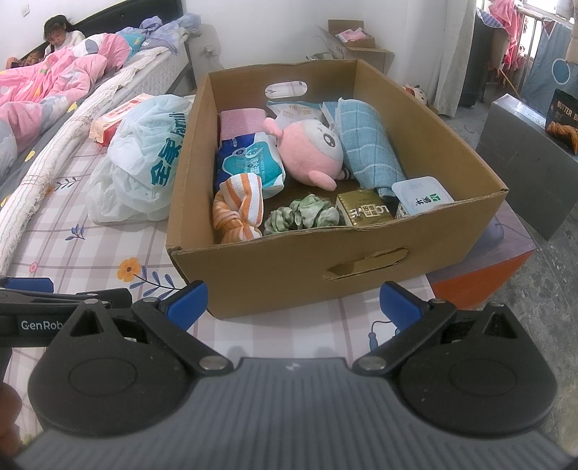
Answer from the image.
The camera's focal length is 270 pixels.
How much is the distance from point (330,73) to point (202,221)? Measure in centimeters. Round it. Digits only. 38
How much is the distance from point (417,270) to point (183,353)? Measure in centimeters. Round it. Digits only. 25
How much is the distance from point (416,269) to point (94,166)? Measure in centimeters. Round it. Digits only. 59
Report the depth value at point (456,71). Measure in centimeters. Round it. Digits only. 119
